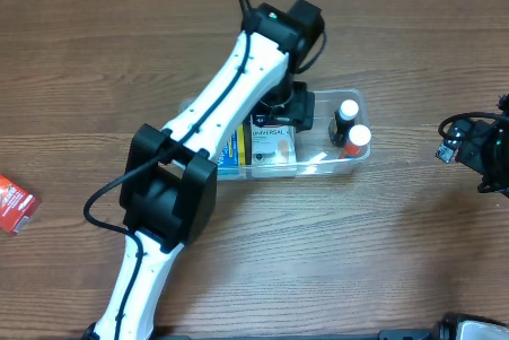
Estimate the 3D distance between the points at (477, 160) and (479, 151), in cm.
1.2
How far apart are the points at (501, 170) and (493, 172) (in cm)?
2.0
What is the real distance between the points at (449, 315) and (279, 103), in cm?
38.2
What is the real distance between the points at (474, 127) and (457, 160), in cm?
5.2
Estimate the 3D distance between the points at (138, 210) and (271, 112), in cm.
28.4
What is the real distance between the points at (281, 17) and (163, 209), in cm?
26.9
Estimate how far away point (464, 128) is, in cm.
71.3
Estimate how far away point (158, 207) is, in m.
0.554
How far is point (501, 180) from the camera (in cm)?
68.2
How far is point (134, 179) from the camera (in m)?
0.544
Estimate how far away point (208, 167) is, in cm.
51.1
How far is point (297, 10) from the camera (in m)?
0.707
